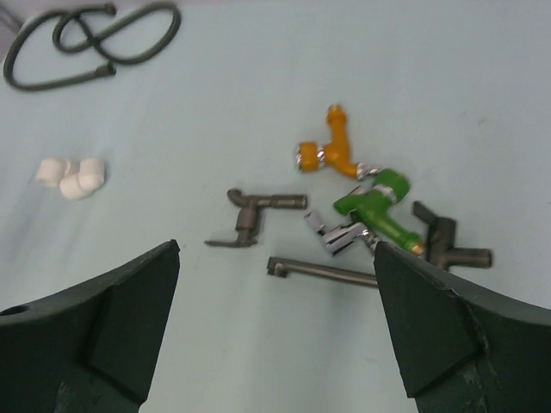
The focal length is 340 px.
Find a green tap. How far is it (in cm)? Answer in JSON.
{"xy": [368, 208], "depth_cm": 36.6}
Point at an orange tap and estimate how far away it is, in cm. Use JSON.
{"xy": [312, 157], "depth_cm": 41.1}
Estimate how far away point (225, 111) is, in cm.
50.9
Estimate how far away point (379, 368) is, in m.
0.34
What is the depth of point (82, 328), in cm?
7.7
